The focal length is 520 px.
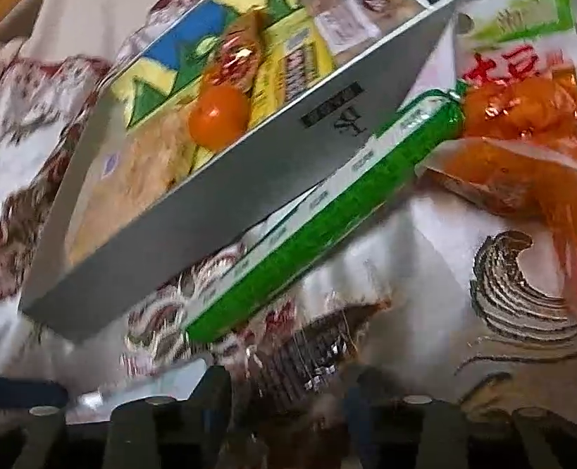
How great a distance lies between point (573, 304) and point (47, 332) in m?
0.257

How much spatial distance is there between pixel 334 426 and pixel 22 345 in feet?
0.742

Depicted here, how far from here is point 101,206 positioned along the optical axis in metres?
0.280

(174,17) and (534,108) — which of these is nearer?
(534,108)

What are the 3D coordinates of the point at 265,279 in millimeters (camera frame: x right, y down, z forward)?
(-8, 16, 184)

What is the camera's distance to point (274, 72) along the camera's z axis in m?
0.252

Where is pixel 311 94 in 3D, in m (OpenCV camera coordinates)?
(0.008, -0.046, 0.168)

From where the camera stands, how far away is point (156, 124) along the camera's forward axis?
0.302 metres

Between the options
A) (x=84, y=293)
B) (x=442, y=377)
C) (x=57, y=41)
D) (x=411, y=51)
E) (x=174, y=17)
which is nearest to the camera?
(x=442, y=377)

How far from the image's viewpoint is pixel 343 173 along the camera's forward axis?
163 mm

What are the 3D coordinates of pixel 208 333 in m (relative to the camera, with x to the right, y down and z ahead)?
(-0.031, 0.039, 0.202)

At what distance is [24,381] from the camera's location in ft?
0.758

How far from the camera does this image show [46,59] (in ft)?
1.693

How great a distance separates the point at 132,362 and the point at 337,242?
0.107m

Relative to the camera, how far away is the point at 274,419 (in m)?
0.158

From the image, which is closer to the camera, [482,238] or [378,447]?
[378,447]

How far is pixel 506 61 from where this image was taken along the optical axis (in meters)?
0.153

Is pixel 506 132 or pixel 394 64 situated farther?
pixel 394 64

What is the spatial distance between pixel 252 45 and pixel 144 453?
0.906ft

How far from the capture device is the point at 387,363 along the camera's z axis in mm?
153

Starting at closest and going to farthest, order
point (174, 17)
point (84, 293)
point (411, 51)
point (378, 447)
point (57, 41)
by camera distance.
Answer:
point (378, 447)
point (411, 51)
point (84, 293)
point (174, 17)
point (57, 41)

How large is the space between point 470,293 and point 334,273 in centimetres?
5.0
